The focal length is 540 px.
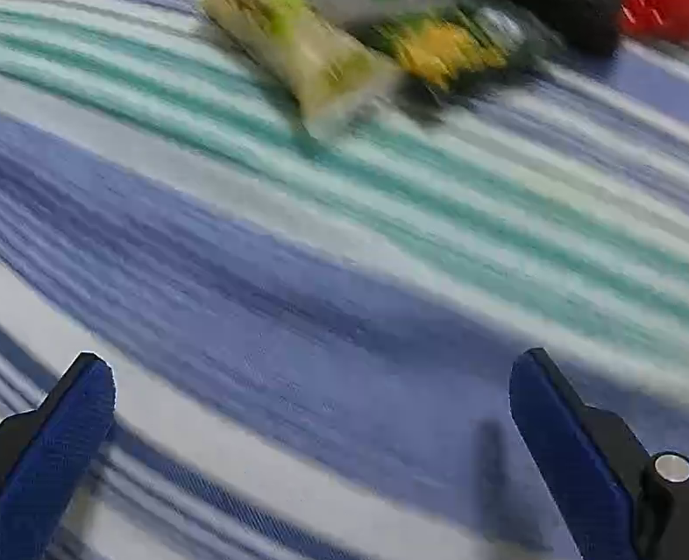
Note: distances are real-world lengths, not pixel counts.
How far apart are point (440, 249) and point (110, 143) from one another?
115 millimetres

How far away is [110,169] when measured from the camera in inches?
6.35

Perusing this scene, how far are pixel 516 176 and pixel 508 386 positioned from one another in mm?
79

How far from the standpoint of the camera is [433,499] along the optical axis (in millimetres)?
119

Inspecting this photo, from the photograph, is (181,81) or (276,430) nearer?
(276,430)

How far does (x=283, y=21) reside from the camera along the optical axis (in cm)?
17.6

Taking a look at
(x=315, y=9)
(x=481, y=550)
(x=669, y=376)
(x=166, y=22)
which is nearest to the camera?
(x=481, y=550)

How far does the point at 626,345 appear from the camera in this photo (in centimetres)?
14.7

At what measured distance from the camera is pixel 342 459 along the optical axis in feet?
0.402

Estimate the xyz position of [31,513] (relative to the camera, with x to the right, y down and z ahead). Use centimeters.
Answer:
(-5.1, 4.1, 7.3)

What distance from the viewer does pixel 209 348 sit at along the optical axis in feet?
0.439

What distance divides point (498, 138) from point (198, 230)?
0.113 m

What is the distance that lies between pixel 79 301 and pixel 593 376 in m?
0.145

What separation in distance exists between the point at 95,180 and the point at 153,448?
9.0 centimetres

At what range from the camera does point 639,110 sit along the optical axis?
213 mm

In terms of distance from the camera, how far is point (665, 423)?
0.438 ft

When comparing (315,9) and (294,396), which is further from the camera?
(315,9)

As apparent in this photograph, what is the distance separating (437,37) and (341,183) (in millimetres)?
75

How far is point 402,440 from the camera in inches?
4.99

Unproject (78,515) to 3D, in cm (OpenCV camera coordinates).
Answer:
(-6.0, 5.7, 10.6)

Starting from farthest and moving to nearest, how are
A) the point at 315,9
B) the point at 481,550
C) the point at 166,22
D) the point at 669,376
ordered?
the point at 166,22 > the point at 315,9 > the point at 669,376 > the point at 481,550

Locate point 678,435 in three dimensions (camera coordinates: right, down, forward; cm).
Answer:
(9.8, 4.8, 13.2)

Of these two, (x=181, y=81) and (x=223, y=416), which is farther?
(x=181, y=81)
